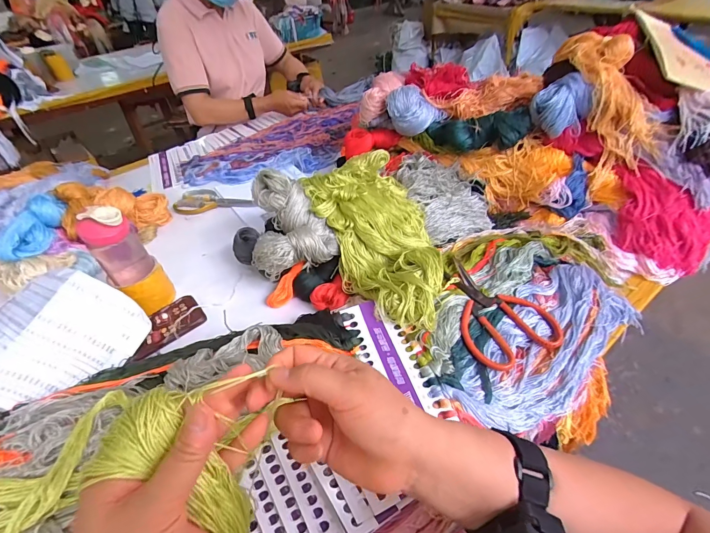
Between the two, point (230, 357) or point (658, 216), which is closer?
point (230, 357)

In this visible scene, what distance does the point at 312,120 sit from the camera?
1142 mm

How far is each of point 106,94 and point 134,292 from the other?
66.12 inches

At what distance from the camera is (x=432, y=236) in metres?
0.657

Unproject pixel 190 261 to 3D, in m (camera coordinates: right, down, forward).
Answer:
(-0.336, -0.011, 0.734)

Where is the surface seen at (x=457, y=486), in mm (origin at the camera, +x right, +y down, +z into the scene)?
(70, 151, 248)

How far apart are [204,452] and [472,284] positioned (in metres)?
0.437

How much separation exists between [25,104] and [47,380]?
1733 millimetres

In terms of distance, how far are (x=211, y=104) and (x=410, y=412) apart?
4.133 feet

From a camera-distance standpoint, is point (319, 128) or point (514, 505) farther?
point (319, 128)

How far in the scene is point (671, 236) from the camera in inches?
22.94

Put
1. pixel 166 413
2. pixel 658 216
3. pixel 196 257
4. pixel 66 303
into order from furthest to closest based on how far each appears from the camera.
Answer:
pixel 196 257, pixel 658 216, pixel 66 303, pixel 166 413

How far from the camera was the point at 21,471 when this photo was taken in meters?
0.372

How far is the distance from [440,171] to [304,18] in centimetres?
208.9

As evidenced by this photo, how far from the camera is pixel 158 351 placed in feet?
1.864

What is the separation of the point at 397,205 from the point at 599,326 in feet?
1.119

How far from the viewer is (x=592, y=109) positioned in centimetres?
63.8

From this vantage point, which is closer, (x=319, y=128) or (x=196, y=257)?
(x=196, y=257)

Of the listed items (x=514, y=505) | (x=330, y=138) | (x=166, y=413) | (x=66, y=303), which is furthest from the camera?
(x=330, y=138)

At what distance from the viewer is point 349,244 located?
58.9 cm

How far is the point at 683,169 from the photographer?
0.616 meters

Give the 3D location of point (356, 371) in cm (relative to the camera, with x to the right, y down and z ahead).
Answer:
(0.1, 7.5, 25.7)

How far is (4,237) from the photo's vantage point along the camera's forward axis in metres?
0.665
